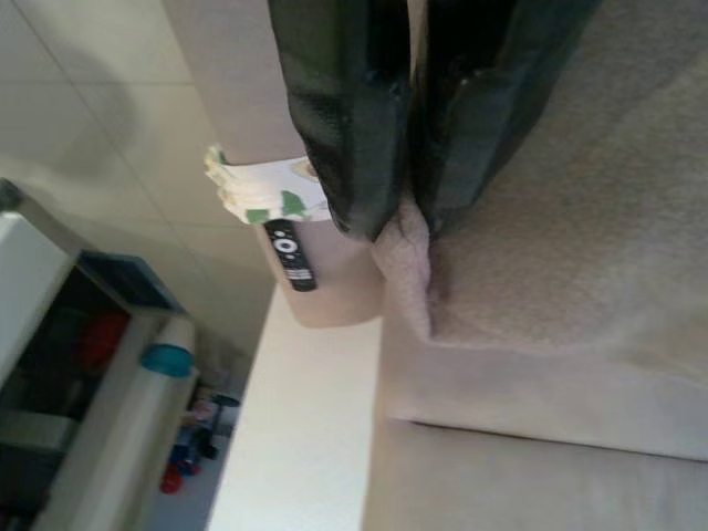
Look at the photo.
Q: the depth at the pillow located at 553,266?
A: 0.092 metres.
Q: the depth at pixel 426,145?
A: 0.068 metres.
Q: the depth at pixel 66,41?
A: 1.016 metres.
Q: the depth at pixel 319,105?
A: 0.061 metres.
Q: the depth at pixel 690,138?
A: 0.081 metres.
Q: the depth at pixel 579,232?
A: 0.088 metres.
